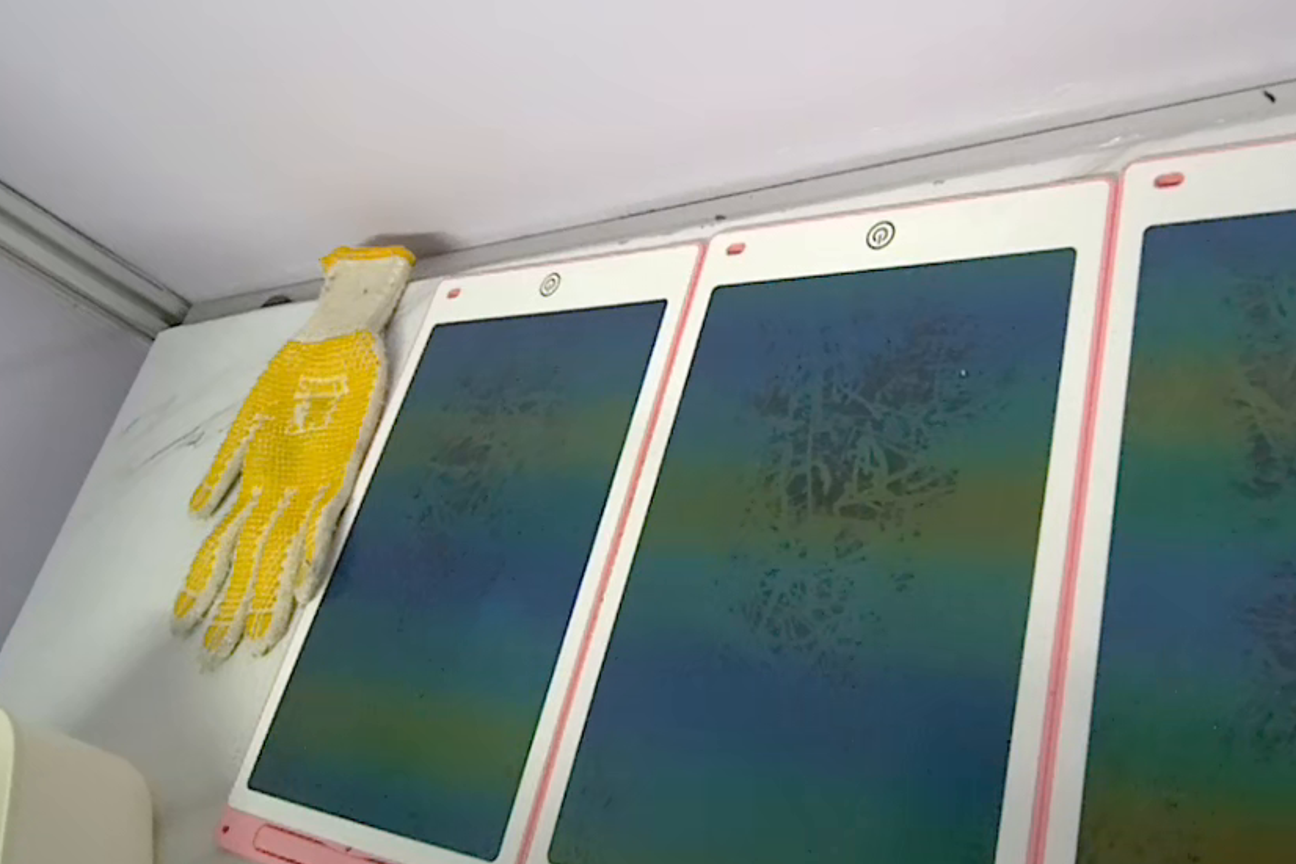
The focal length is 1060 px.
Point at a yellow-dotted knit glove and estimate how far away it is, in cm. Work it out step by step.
Pixel: (308, 417)
Edge pixels: (219, 661), (350, 248)
Span in pixels = √((350 − 219)² + (661 − 248)²) = 433 px
True span ≈ 23.6 cm
Depth = focal length × true span ÷ span in pixels = 1060 × 23.6 ÷ 433 = 57.8 cm
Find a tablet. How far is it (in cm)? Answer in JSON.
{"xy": [391, 770], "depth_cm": 45.0}
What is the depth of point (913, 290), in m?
0.431
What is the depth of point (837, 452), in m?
0.412
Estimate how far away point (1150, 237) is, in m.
0.387
